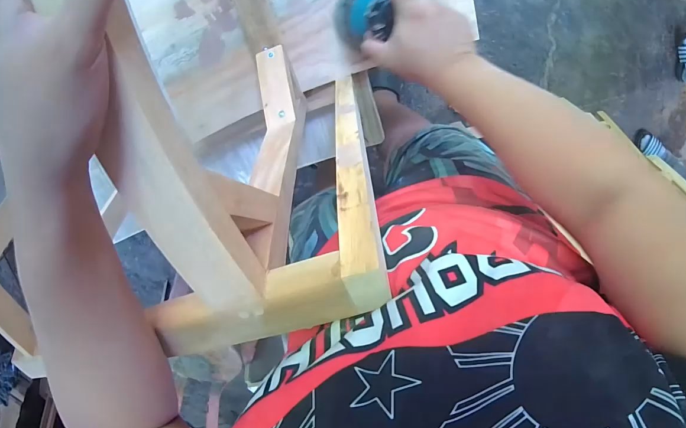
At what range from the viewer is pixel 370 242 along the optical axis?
235 mm

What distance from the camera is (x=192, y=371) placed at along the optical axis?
51.87 inches

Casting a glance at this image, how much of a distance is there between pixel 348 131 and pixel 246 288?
209 millimetres

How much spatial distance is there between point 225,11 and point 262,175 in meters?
0.286

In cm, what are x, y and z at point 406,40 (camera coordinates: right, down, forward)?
(6.3, -19.4, 36.7)

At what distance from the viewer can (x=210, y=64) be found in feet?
1.596

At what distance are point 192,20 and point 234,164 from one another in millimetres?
290

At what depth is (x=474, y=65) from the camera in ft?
1.107

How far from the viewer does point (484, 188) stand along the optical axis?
0.438 m

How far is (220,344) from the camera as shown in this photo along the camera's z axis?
256 mm

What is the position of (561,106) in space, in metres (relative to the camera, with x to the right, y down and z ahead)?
(0.182, -0.098, 0.263)

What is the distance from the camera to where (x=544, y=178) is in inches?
11.23

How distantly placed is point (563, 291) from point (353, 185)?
0.178 metres

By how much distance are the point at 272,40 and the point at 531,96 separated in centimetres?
36.1

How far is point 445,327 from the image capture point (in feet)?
0.595

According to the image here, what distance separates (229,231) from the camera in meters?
0.211

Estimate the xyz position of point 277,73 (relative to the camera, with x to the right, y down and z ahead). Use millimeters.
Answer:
(-94, -188, 462)
